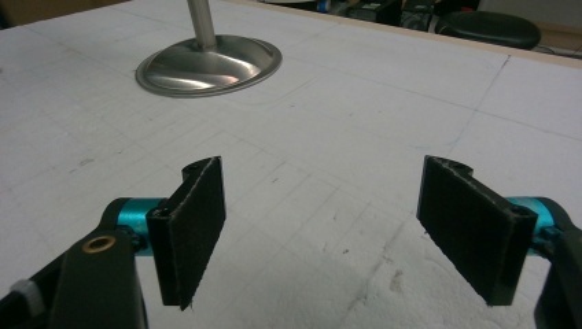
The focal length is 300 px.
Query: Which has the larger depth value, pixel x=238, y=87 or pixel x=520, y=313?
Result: pixel x=238, y=87
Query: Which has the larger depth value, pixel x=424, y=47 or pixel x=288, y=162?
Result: pixel x=424, y=47
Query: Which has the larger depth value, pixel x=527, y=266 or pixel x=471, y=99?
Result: pixel x=471, y=99
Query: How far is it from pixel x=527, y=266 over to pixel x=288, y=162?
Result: around 13cm
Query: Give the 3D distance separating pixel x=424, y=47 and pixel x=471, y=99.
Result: around 11cm
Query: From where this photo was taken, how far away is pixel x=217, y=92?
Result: around 26cm
